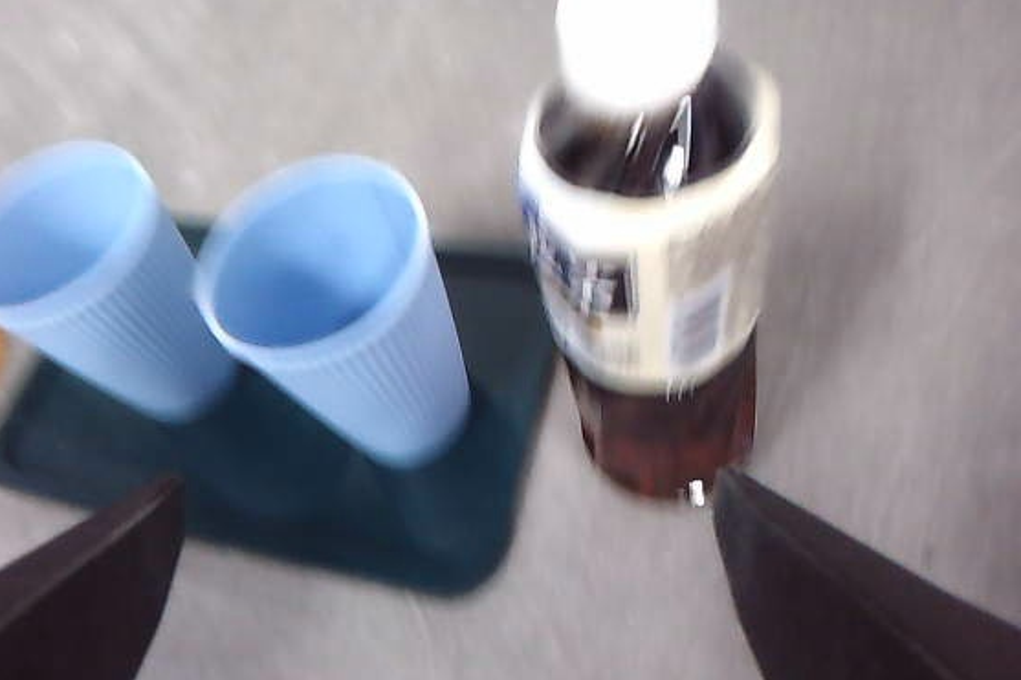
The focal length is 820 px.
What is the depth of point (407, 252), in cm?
31.3
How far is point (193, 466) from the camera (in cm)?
37.6
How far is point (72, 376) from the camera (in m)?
0.424
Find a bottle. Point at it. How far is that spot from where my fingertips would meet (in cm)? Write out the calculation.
Where the fingertips would meet: at (455, 498), depth ≈ 12.3 cm
Bottle: at (647, 151), depth ≈ 17.9 cm
Forward = object depth - fingertip depth = 17.9 - 12.3 = 5.6 cm
Right of the fingertips ≈ 4.2 cm
Down from the fingertips ≈ -6.2 cm
Total distance = sqrt(forward^2 + right^2 + down^2) = sqrt(5.6^2 + 4.2^2 + (-6.2)^2) = 9.4 cm
